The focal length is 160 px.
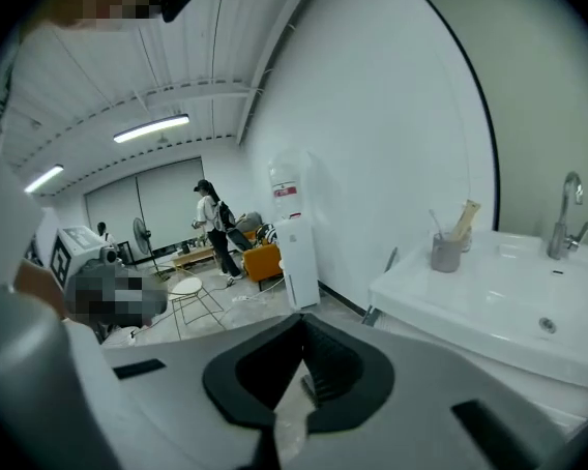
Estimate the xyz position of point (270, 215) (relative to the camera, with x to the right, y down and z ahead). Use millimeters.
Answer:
(-436, -359, 2880)

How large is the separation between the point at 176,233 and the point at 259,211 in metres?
2.304

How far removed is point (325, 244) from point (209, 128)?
143.17 inches

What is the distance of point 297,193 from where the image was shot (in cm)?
128.2

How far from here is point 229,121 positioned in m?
2.831

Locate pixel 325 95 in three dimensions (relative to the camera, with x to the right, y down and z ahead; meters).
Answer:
(0.217, -1.002, 0.887)

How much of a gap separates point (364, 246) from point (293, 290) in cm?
76.2

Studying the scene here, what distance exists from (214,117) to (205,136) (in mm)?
901

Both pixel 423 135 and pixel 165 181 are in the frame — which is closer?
pixel 423 135

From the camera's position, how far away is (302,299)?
1.421m

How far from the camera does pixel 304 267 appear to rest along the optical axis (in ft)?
4.478

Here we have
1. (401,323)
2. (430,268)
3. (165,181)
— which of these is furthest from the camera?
(165,181)

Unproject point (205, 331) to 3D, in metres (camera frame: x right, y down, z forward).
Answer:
(-0.895, 0.965, 1.300)

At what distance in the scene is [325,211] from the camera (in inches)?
50.95

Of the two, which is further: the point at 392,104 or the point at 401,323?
the point at 392,104

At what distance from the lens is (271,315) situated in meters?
1.434

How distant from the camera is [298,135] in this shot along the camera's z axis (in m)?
1.339

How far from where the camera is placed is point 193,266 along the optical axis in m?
3.532

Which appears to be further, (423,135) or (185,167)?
(185,167)

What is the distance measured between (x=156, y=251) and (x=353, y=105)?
16.268 ft

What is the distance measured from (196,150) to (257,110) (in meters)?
2.214

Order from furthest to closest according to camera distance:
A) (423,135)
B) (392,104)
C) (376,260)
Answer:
(376,260) > (392,104) > (423,135)

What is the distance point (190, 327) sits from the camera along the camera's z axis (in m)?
1.364
